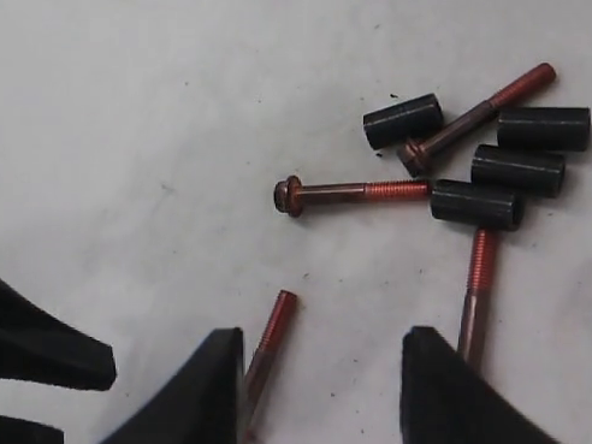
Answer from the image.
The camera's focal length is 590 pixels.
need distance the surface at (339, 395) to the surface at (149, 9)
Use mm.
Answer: around 257 mm
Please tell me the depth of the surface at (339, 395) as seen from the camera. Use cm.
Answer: around 26 cm
